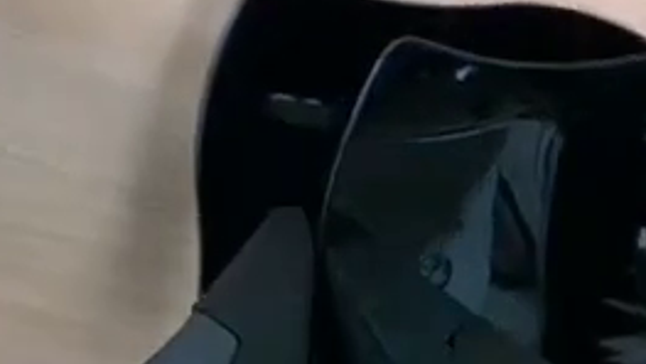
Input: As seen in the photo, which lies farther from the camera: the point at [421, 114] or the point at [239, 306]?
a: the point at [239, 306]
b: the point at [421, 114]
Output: b
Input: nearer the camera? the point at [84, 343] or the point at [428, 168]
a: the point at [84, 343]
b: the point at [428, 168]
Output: b
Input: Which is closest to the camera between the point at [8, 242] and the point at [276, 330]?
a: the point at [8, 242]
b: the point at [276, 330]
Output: b
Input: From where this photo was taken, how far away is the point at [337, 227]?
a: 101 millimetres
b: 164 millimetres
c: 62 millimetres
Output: a
